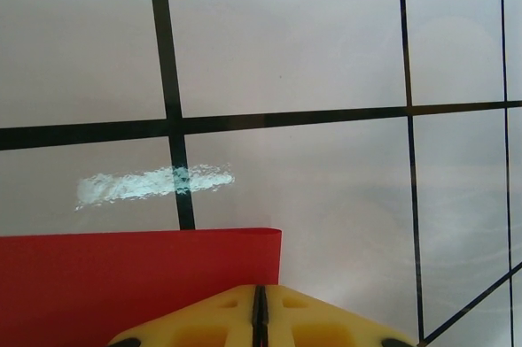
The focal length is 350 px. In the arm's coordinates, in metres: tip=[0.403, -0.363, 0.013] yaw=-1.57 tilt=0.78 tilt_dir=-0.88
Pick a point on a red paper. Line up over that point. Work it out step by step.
Red paper: at (55, 295)
Going straight down, the gripper lands at: (252, 296)
Error right in the picture: about -0.048 m
Error up in the picture: about 0.010 m
Picture right, in the arm's axes = (cos(yaw), sin(yaw)) = (cos(-1.57), sin(-1.57)) = (0.001, -1.000)
Picture up, in the arm's axes = (-sin(yaw), cos(yaw)) = (1.000, 0.001)
Move = error right * picture right + error up * picture up = -0.048 * (0.001, -1.000) + 0.010 * (1.000, 0.001) = (0.010, 0.048) m
New position = tip + move = (0.403, -0.363) + (0.010, 0.048) = (0.413, -0.315) m
Length of the move = sqrt(0.010^2 + 0.048^2) = 0.049 m
Lined up before moving (within 0.02 m)? 0.049 >= 0.02, so no
